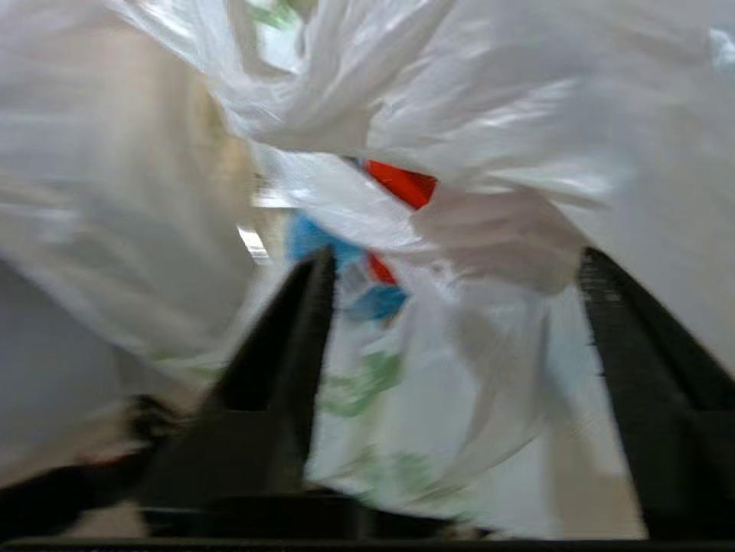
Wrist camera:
Depth-wise, which is further back, the spot at 107,198 or the spot at 360,315? spot at 107,198
How far back from the lens is the spot at 110,165 (centimeters)? Leave out the unit. 28.6
Give the 3D distance separating the spot at 82,149 and the spot at 360,315. Answer in centimeters. Leave out the unit. 17.4
How far off is the spot at 61,90 from the spot at 99,38 (centimeters)? Leave out the unit. 3.3
Say the depth of the spot at 61,90. Answer in centimeters. Leave out the unit. 27.6
Check whether the distance from the camera to the spot at 55,95 is below 70 cm. Yes
What's the camera depth reading for the spot at 99,38 (centimeters)? Leave out the unit. 27.3
